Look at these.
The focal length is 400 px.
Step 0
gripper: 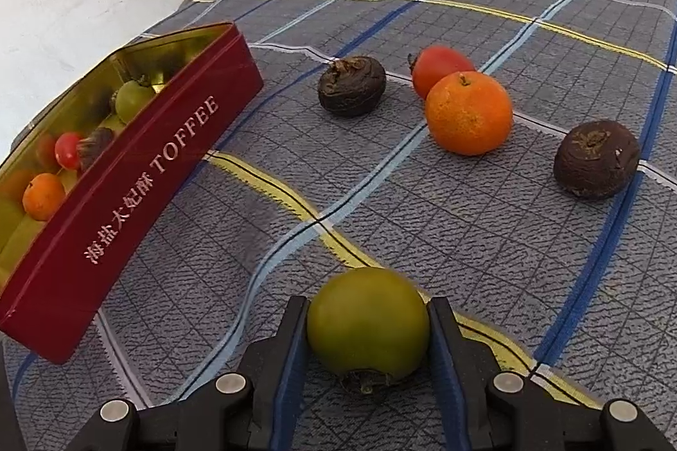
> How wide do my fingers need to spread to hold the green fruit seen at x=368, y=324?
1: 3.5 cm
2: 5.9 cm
1
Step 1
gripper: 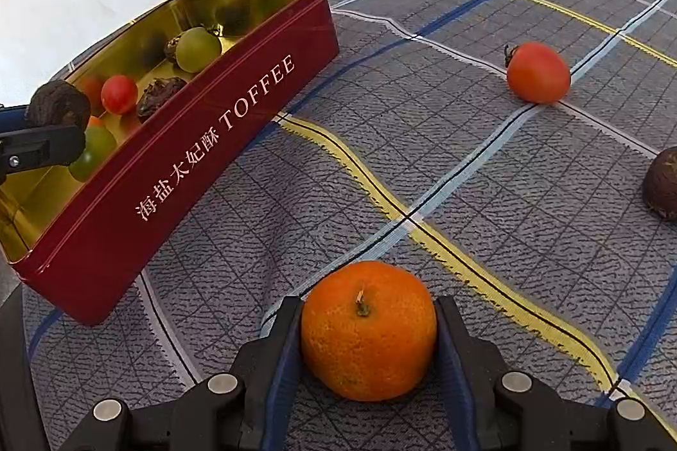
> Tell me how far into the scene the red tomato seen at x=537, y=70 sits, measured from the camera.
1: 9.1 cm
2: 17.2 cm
2
